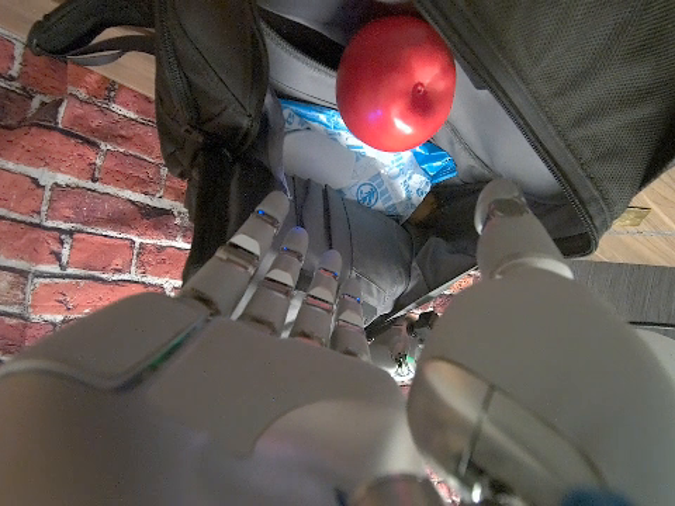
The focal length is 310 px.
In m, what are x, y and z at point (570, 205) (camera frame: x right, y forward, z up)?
(0.166, 0.218, 0.031)

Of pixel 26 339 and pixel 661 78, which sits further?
pixel 26 339

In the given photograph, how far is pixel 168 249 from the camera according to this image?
2.016 ft

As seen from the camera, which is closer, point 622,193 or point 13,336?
point 622,193

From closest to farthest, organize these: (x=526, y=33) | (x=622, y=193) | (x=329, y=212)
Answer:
1. (x=526, y=33)
2. (x=622, y=193)
3. (x=329, y=212)

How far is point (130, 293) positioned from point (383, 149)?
0.575 metres

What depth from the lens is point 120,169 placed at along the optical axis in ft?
1.872

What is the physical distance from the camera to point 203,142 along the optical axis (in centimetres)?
26.4

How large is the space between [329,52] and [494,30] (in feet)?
0.542

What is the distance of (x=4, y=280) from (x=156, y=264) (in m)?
0.204

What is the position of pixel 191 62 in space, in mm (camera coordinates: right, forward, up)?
(-86, 194, 105)

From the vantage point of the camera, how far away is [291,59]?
0.808 feet

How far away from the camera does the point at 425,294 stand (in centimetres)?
32.4

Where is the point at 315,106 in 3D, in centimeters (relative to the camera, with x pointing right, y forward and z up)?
(-1.9, 29.0, 12.3)

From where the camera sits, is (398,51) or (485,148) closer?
(398,51)

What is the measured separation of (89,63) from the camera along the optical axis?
39.1 centimetres

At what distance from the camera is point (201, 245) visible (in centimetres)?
21.0

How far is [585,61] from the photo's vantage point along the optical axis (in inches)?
5.13

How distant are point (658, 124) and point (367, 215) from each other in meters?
0.234

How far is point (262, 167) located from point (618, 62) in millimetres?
215

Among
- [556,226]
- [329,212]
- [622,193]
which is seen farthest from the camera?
[329,212]

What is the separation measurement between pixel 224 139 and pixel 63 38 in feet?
0.848

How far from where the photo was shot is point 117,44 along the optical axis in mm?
361
